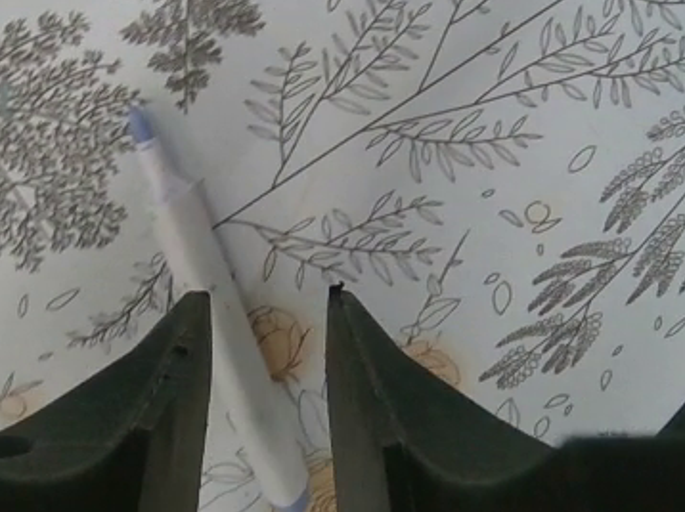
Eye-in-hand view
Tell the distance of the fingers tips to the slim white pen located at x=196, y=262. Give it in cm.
Around 3.4 cm, I'd say.
